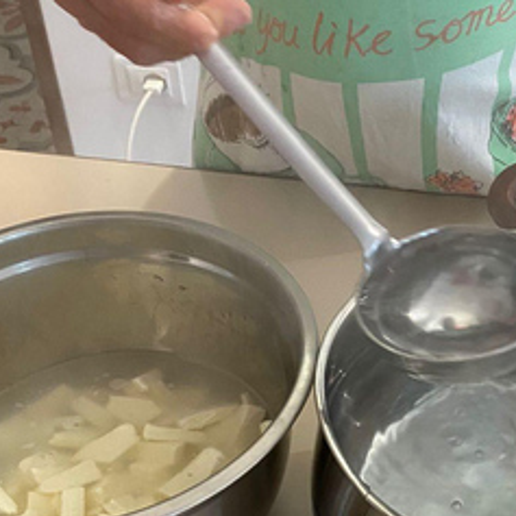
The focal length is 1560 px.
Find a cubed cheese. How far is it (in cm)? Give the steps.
Location: (192, 473)
Edge pixels: (160, 493), (220, 453)
Apparent span = sqrt((220 - 160)**2 + (493 - 453)**2) = 72 px
True span ~ 3.9 cm
Distance from the camera = focal length * true span / apparent span = 1560 * 3.9 / 72 = 84.5 cm
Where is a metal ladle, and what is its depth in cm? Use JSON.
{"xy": [421, 266], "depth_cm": 86.1}
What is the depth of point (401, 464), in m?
0.860
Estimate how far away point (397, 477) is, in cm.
85.1
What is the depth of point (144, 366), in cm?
93.5
